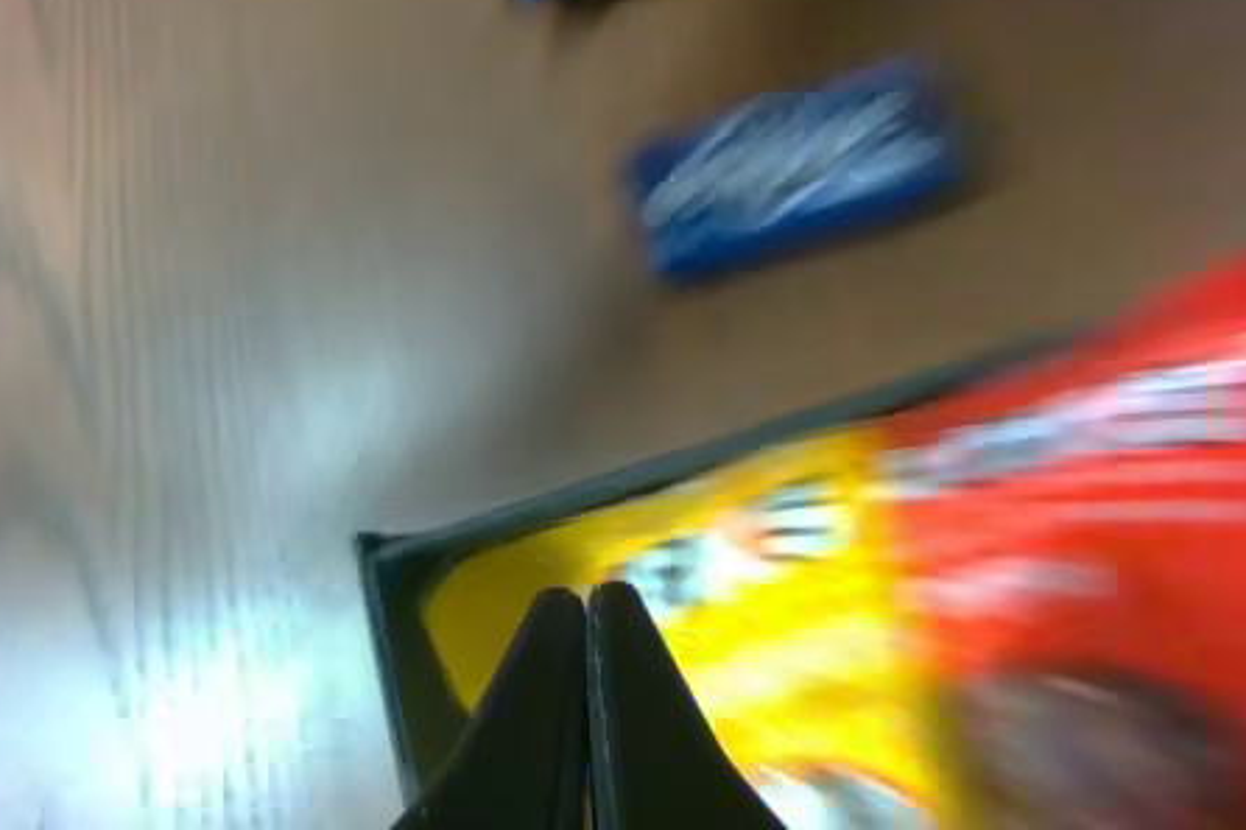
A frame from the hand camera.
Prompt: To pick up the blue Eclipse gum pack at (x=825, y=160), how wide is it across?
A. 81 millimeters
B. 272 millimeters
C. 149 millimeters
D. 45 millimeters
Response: D.

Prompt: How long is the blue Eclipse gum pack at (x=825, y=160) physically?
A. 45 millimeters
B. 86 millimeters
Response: B.

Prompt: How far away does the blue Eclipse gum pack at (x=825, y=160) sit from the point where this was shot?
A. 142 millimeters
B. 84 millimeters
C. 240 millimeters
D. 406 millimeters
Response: C.

